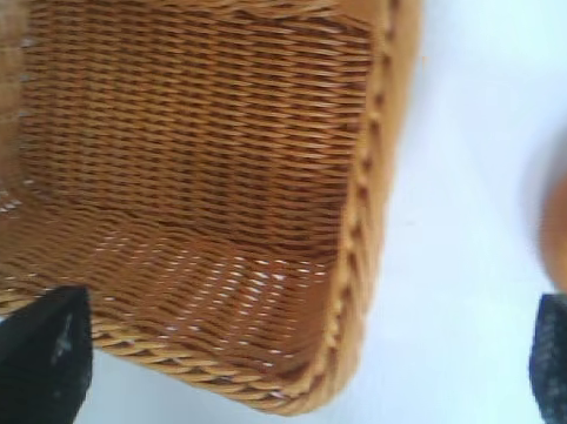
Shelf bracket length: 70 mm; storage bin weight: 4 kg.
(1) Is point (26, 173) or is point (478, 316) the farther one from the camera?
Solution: point (26, 173)
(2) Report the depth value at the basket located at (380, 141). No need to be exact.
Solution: roughly 20 cm
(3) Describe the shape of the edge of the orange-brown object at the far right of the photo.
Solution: Its visible edge is curved and rounded.
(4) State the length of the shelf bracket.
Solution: The shelf bracket is 70 mm long.
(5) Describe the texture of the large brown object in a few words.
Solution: Woven, with ribbed rows
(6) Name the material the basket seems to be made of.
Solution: Wicker or rattan
